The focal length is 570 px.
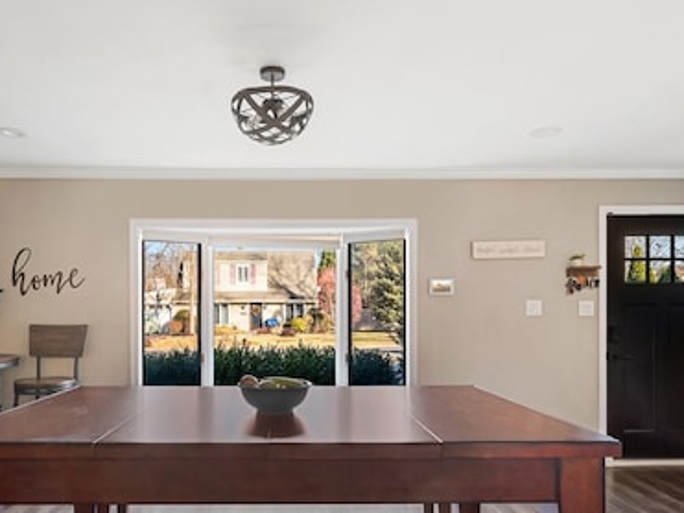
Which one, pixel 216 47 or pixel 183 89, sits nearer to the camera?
pixel 216 47

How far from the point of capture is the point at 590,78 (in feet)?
10.0

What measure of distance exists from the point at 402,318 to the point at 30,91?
323cm

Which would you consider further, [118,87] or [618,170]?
[618,170]

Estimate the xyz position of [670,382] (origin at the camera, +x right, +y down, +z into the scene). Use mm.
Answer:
(2637, 1047, 4855)

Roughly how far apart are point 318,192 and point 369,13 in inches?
97.4

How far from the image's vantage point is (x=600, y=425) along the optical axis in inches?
186

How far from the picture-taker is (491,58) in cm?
277

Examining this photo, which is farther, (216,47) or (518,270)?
(518,270)

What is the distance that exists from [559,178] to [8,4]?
13.5 ft

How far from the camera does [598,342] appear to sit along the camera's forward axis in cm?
481

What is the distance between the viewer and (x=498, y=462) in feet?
5.98

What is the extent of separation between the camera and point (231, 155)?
166 inches

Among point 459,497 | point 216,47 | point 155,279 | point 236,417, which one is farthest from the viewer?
point 155,279

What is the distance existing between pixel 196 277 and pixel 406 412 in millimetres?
3016

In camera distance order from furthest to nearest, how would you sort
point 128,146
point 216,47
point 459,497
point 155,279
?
point 155,279 → point 128,146 → point 216,47 → point 459,497

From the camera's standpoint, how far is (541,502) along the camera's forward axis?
1.86 metres

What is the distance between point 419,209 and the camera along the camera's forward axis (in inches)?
190

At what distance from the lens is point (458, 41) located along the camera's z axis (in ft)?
8.49

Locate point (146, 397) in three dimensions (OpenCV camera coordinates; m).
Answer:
(-0.92, 0.66, 2.55)

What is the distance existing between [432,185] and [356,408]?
9.26 feet

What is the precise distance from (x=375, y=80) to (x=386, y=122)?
0.66m

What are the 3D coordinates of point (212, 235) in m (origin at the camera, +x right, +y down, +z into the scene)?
(-1.14, -0.18, 4.96)
